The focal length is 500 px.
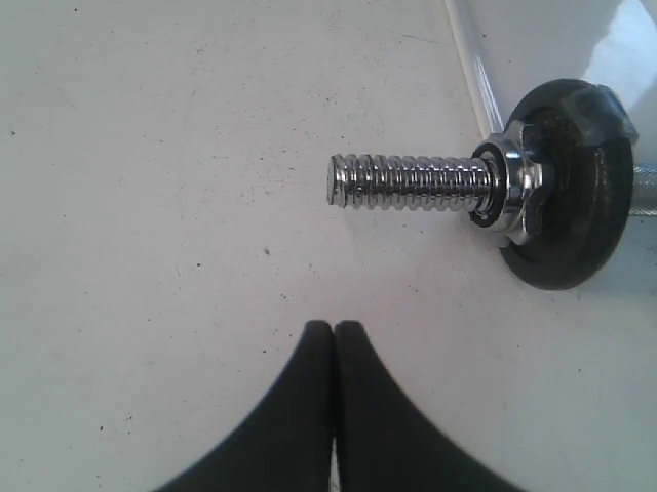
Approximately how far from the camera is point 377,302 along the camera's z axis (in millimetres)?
236

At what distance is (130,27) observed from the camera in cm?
31.8

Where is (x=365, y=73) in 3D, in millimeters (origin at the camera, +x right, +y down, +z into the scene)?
(25, -97, 327)

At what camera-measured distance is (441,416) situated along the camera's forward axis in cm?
21.1

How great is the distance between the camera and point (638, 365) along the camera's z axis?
0.771 feet

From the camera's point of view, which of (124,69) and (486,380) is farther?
(124,69)

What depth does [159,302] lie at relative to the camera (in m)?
0.219

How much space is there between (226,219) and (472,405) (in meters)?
0.140

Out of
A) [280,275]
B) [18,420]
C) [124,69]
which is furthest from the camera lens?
[124,69]

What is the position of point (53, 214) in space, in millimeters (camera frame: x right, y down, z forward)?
(-126, -4, 235)

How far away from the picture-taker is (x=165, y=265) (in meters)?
0.230

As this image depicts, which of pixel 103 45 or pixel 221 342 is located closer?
pixel 221 342

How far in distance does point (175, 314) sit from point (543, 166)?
167 mm

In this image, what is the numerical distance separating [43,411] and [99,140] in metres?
0.136

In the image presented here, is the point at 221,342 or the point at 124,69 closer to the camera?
the point at 221,342

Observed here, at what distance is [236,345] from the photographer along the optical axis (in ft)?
0.702

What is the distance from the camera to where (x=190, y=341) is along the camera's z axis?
21.2 centimetres

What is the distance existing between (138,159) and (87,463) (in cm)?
14.3

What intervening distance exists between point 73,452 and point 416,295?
0.153 metres

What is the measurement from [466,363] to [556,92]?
0.401ft

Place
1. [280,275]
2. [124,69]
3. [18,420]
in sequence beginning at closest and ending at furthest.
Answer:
[18,420] < [280,275] < [124,69]

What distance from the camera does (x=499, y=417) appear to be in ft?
0.705

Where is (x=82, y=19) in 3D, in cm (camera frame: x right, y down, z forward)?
(-14.9, -12.4, 31.2)
